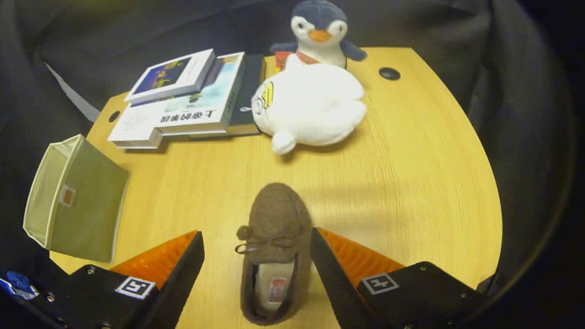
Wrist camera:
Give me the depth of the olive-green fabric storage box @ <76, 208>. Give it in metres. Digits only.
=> 0.24
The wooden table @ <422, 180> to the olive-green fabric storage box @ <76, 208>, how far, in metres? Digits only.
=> 0.62
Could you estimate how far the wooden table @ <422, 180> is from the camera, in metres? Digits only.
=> 0.33
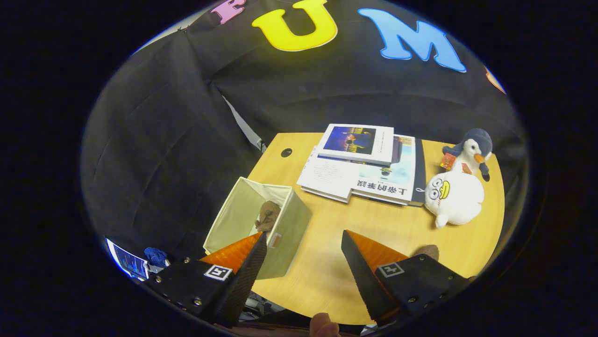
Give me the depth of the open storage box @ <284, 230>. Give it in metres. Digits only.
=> 0.33
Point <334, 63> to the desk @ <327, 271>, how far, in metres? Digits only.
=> 0.77
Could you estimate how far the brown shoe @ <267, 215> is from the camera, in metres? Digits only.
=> 0.47
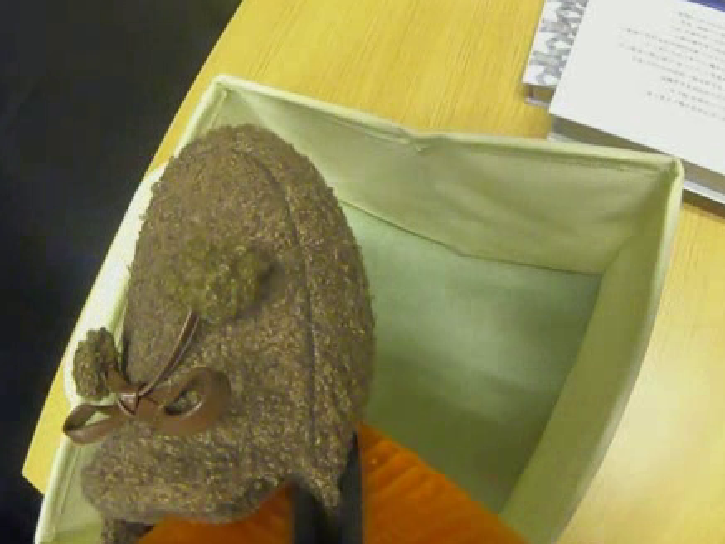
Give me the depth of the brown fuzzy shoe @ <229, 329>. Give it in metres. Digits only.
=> 0.12
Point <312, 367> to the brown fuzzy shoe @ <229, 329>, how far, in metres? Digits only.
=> 0.02
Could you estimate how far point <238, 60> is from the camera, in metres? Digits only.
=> 0.46
